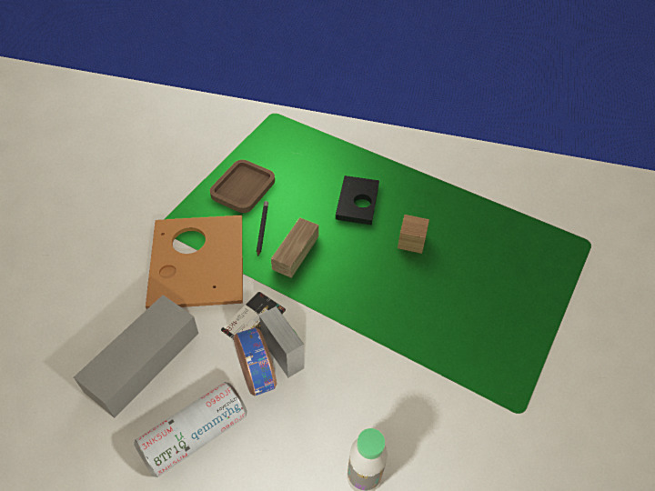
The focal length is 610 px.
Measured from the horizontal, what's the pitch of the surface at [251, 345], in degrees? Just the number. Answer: 0
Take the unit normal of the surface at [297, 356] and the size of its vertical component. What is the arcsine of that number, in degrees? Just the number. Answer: 0
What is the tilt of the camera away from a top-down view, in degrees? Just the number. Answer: 38
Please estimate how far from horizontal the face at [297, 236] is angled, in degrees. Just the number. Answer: 0
